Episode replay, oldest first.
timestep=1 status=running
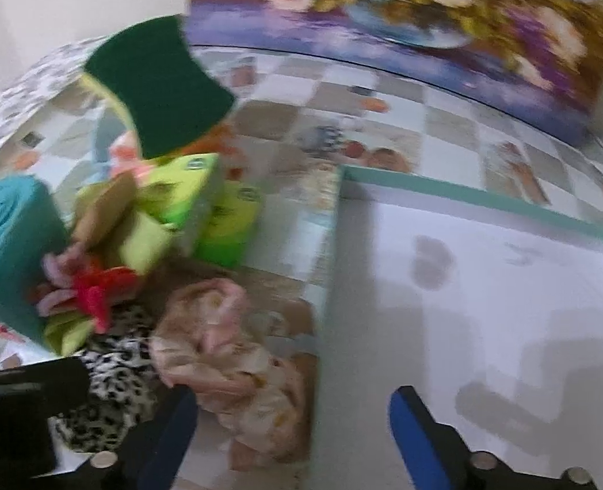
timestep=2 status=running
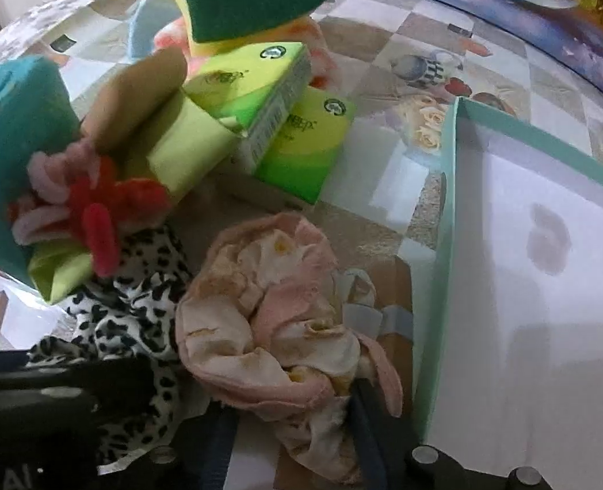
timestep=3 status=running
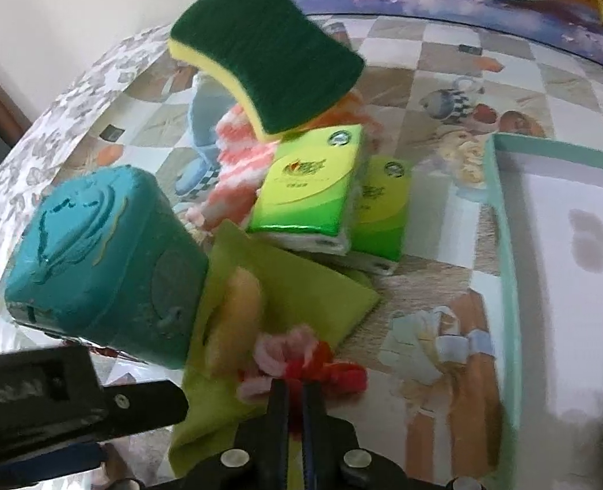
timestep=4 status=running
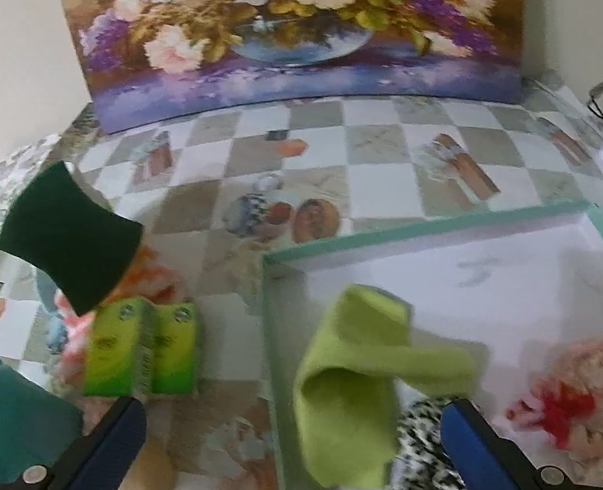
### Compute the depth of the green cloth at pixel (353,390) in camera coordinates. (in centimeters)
17.1 centimetres

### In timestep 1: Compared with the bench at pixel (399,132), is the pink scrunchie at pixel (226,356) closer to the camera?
yep

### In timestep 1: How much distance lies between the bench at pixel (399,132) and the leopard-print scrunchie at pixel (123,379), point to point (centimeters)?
30.5 centimetres

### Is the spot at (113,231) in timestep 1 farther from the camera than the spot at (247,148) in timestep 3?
nope

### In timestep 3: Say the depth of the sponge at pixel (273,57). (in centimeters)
16.6 centimetres

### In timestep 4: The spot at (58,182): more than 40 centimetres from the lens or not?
nope

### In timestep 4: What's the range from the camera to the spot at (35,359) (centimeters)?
24.2 centimetres

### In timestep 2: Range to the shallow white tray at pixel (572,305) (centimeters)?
13.7 centimetres

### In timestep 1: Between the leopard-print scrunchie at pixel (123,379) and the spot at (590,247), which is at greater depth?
the spot at (590,247)

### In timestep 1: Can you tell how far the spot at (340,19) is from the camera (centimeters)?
39.1 centimetres

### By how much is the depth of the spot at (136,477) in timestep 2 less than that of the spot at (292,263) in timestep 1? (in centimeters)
16.6 centimetres

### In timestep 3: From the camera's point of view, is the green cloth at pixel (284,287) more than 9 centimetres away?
yep

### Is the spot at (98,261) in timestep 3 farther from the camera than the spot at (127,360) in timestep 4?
nope

